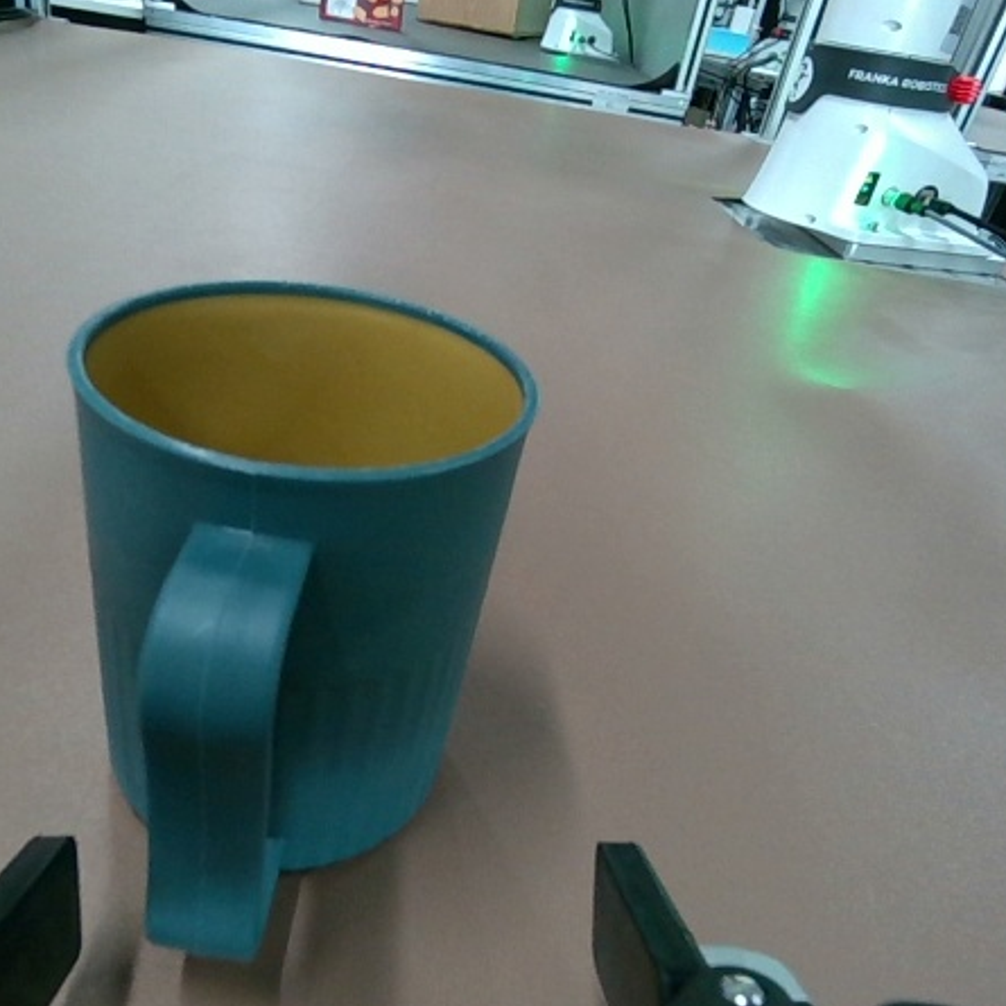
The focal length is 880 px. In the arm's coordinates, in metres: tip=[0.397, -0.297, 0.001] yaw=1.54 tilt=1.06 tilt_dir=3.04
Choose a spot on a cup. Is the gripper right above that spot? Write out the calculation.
Cup: at (310, 584)
Where the gripper would land: (334, 899)
Error right in the image ≈ -0.010 m
Error up in the image ≈ 0.002 m
Image right, in the arm's axes = (cos(yaw), sin(yaw)) = (cos(1.54), sin(1.54)) = (0.031, 1.000)
Image up, in the arm's axes = (-sin(yaw), cos(yaw)) = (-1.000, 0.031)
Move = error right × image right + error up × image up = -0.010 × (0.031, 1.000) + 0.002 × (-1.000, 0.031) = (-0.002, -0.010) m
New position = tip + move = (0.397, -0.297) + (-0.002, -0.010) = (0.395, -0.307) m
Distance to move = √((-0.002)² + (-0.010)²) = 0.010 m
Lined up (within 0.02 m)? 0.010 < 0.02, so yes
